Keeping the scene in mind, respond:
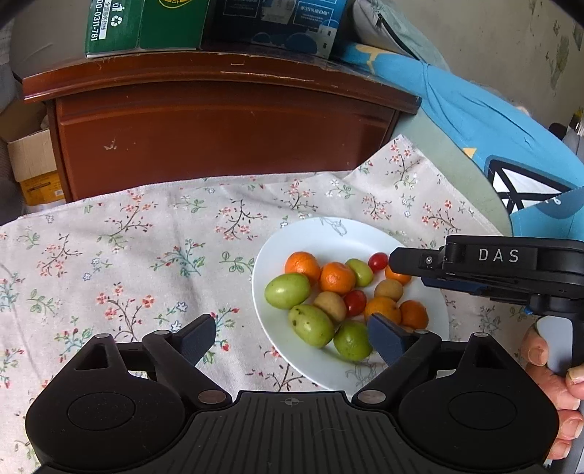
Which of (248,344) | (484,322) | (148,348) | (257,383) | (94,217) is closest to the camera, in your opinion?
(148,348)

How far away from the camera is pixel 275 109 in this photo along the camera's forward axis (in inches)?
10.94

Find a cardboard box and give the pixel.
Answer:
[33, 168]

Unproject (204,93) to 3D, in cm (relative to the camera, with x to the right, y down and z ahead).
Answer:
(-8.9, -16.0, 23.0)

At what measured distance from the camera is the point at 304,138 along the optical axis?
0.327 metres

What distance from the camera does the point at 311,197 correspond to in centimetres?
35.7

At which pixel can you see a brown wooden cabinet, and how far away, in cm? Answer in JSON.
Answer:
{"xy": [218, 123], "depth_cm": 26.6}

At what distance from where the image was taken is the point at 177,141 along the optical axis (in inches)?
10.25

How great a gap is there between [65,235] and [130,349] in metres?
0.231

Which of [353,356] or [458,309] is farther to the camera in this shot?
[458,309]

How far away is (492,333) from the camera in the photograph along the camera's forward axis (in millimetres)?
266

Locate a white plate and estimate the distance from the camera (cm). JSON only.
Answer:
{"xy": [328, 233], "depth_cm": 30.0}

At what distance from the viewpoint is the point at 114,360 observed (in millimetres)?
69

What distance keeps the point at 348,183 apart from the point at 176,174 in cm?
24.5

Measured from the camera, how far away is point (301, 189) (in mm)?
363

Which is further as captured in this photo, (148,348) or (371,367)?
(371,367)

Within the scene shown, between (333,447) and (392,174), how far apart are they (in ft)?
1.247

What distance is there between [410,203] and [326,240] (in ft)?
0.526

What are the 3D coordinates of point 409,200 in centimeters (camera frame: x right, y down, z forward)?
(16.9, -7.4, 36.5)

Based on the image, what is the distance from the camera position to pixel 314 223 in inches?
11.83
